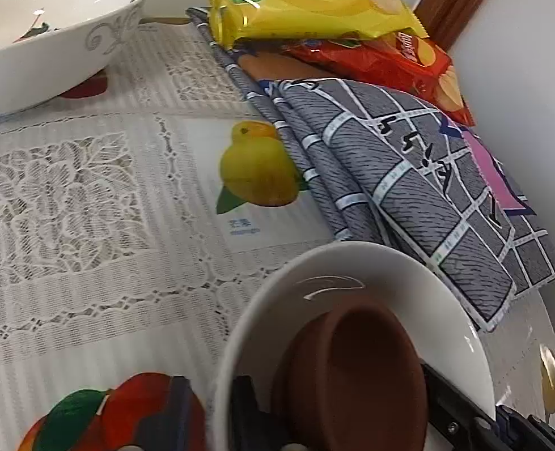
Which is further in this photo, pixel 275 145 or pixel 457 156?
pixel 457 156

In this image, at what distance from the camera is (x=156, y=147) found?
0.612 feet

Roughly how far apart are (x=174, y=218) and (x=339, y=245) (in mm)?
87

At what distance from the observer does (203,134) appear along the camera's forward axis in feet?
0.675

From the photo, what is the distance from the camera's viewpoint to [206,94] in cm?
23.9

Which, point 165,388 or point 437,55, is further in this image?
point 437,55

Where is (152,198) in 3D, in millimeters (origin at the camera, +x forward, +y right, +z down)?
(170, -63, -15)

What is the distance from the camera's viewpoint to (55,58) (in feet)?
0.451

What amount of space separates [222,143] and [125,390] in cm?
14.8

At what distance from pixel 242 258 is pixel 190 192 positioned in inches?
1.79

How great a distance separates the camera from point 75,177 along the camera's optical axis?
0.158 metres

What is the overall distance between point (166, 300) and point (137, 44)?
233 millimetres

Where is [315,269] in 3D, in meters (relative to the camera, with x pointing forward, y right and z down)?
(0.120, 0.013, 0.015)

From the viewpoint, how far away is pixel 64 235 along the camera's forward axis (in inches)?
5.52

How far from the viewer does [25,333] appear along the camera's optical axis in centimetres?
10.9

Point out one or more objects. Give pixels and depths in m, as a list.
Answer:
- large white bowl (11, 35): 0.196 m
- folded grey cloth (413, 188): 0.169 m

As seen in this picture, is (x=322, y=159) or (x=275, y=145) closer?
(x=322, y=159)

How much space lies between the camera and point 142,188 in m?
0.170
